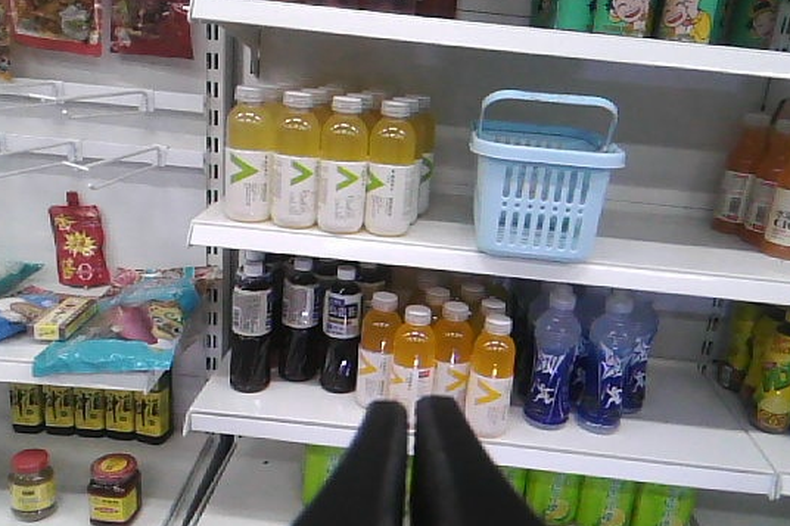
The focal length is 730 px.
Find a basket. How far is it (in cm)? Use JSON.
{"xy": [541, 176], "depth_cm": 93.1}
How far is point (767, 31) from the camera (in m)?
1.152
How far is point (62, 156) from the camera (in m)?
1.309
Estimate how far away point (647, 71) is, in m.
1.253
